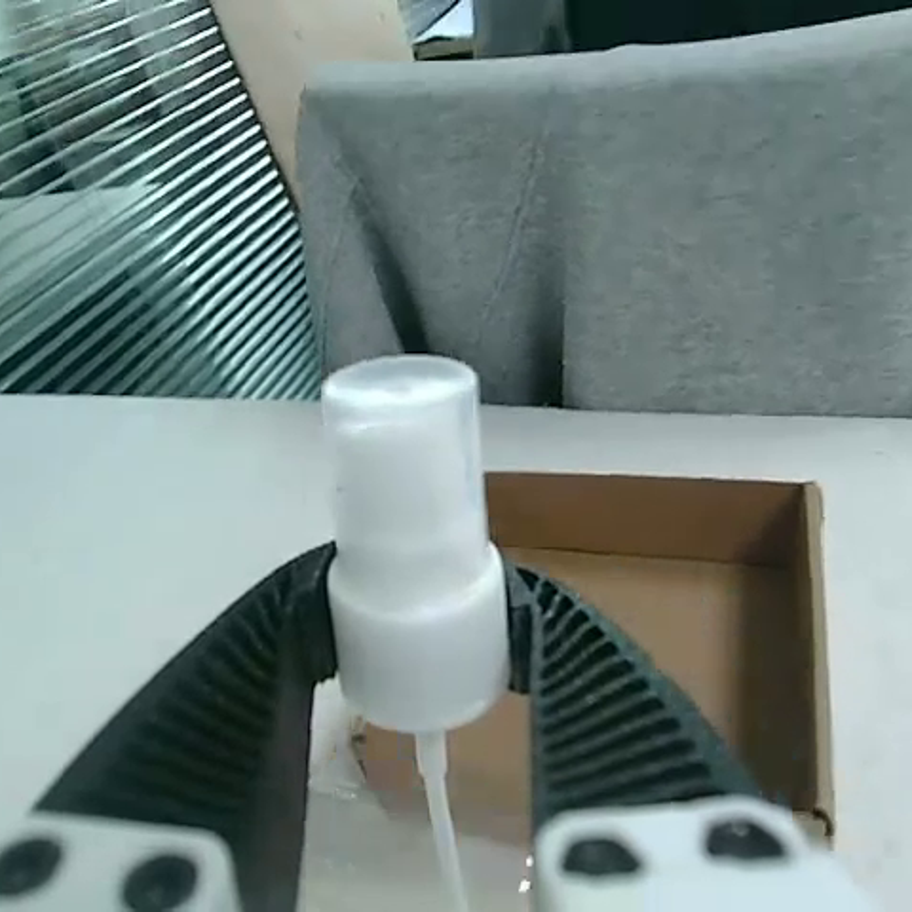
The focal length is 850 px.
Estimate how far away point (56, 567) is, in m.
0.49
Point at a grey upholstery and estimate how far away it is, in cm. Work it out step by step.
Pixel: (675, 228)
Endpoints: (665, 46), (665, 411)
Span in pixels = 411 - 46 = 365 px
Real span: about 19.4 cm
Depth = focal length * real span / span in pixels = 850 * 19.4 / 365 = 45.2 cm
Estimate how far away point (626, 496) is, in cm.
38.8
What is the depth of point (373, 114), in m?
0.49
